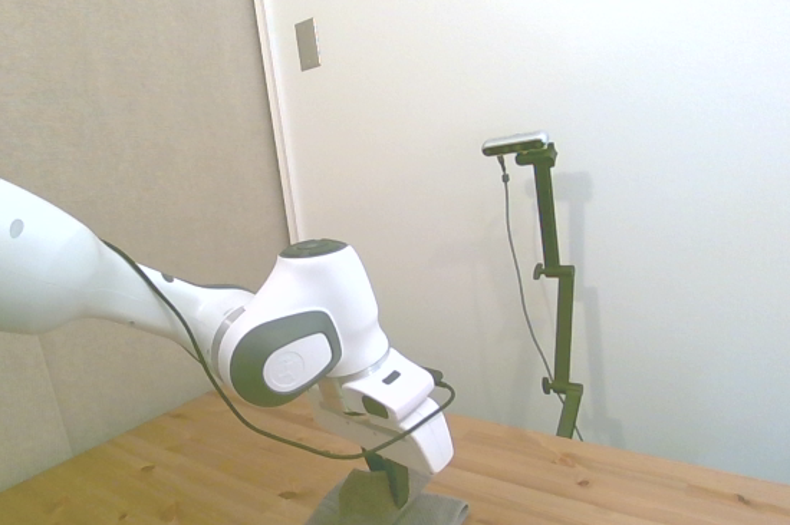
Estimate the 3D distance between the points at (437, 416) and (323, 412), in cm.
16.6
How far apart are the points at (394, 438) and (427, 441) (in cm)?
5.0
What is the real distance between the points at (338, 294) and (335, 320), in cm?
2.5
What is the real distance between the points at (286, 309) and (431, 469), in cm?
22.4
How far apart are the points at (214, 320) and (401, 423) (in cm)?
21.2
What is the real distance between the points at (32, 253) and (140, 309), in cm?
16.8
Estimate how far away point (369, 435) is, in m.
0.638
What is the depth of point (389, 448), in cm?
62.0
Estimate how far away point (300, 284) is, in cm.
53.2
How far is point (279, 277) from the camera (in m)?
0.540
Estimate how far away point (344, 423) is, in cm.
66.9
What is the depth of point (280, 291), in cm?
53.1
